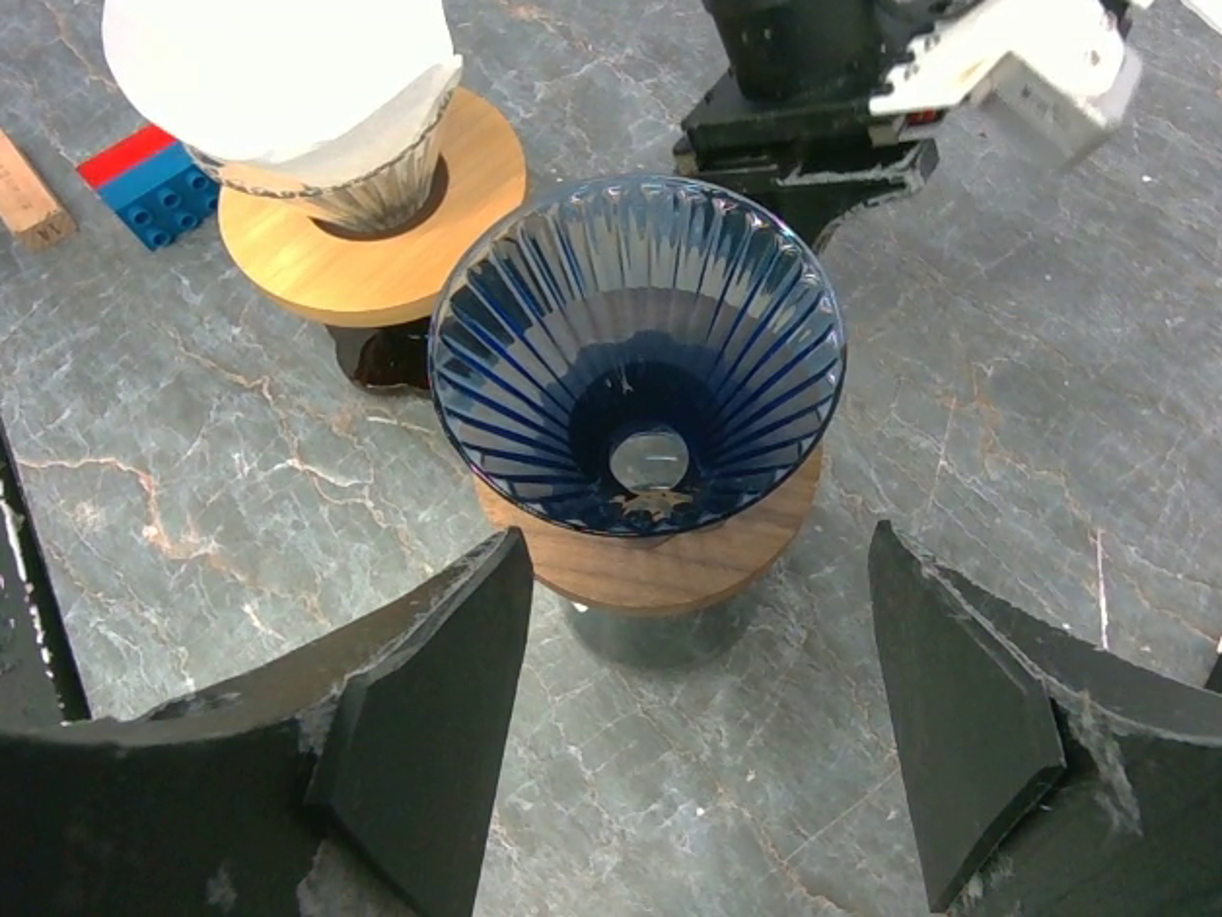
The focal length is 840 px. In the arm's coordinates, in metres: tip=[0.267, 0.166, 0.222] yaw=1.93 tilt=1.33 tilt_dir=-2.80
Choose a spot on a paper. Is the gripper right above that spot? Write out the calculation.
Paper: pixel (296, 74)
Where the gripper would land: (682, 717)
Offset right in the picture ≈ -0.120 m
Offset up in the picture ≈ 0.161 m
Picture right, in the arm's axes = (cos(yaw), sin(yaw)) = (cos(1.93), sin(1.93)) = (-0.352, 0.936)
Picture up, in the arm's axes = (-sin(yaw), cos(yaw)) = (-0.936, -0.352)
Move = offset right × picture right + offset up × picture up = -0.120 × (-0.352, 0.936) + 0.161 × (-0.936, -0.352) = (-0.108, -0.169) m
Goal = tip + move = (0.267, 0.166) + (-0.108, -0.169) = (0.159, -0.003) m
Length of the move = √((-0.108)² + (-0.169)²) = 0.201 m
Lined up (within 0.02 m)? 0.201 ≥ 0.02, so no
